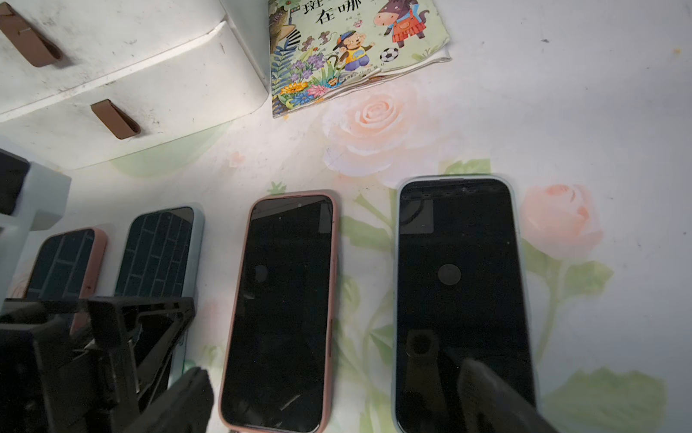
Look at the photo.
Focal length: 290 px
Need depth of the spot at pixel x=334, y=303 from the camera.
approx. 20.2 centimeters

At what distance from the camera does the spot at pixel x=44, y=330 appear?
approx. 12.2 centimeters

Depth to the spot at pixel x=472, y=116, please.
approx. 23.6 centimeters

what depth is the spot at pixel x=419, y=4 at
approx. 28.6 centimeters

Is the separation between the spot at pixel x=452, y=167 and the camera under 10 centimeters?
no

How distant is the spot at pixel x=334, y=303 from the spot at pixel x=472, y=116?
approx. 17.2 centimeters

